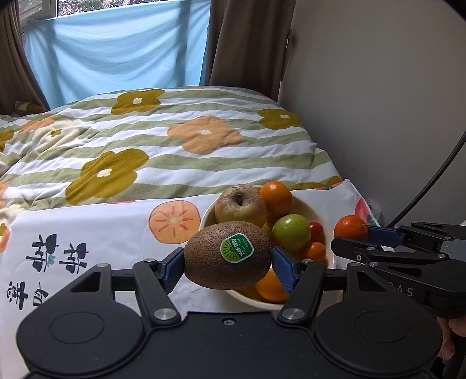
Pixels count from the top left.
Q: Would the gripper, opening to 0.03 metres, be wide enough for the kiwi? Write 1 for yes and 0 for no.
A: 0
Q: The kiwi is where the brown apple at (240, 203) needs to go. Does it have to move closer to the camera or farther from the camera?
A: closer
